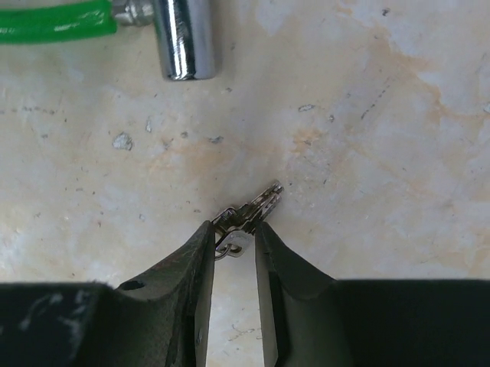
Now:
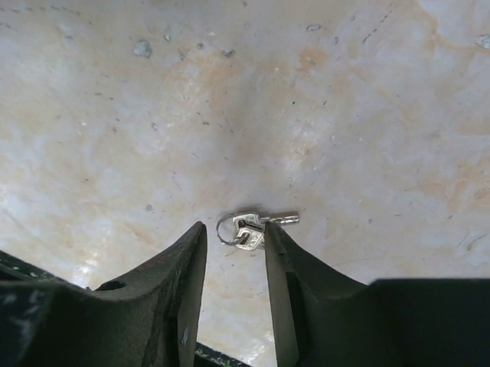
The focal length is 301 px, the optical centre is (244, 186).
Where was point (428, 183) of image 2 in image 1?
[445, 253]
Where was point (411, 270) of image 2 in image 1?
hidden
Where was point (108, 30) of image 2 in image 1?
[85, 126]
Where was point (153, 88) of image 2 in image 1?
[137, 180]
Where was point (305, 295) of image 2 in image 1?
on the gripper
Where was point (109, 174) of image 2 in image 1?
[97, 268]
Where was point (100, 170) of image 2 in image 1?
[87, 265]
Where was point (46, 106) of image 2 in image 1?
[24, 205]
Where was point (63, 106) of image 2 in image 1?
[43, 204]
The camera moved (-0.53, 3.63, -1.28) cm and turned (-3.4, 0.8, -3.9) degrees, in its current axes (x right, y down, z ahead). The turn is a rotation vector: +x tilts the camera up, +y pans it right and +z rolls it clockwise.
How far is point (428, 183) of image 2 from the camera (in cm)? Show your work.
Same point in image 1: (445, 253)
Lens distortion: small
Without the rotation = (445, 253) rotated by (3.4, -0.8, 3.9) degrees = (432, 247)
Disparity in y = 247 − 183 = 64 px
Pixels from centre = 247 − 186 = 61 px
Depth = (focal length × move down − pixels from centre × move ahead) ÷ disparity = (301 × 3.63 − 61 × (-1.28)) ÷ 64 = (1092.63 − (-78.08)) ÷ 64 = 1170.71 ÷ 64 = 18.3 cm
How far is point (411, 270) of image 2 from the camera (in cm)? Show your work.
Same point in image 1: hidden, so can't triangulate
Depth by eye ≈ 20.6 cm
